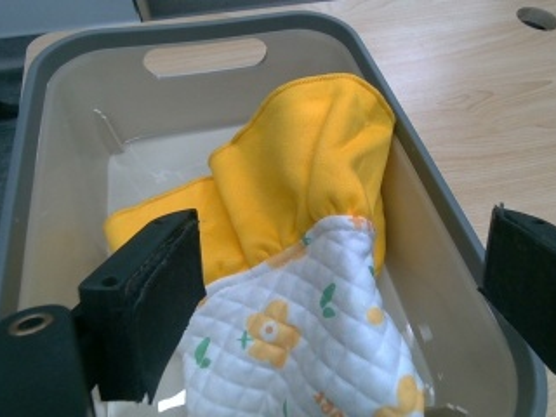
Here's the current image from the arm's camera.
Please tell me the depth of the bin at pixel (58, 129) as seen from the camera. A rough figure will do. 22 cm.
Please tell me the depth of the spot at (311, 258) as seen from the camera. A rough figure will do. 17 cm.
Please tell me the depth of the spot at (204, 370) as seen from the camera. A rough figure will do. 19 cm.
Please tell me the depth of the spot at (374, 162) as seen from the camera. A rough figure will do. 18 cm.
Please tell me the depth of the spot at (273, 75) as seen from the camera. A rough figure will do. 29 cm.
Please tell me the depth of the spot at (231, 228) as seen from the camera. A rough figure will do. 21 cm.
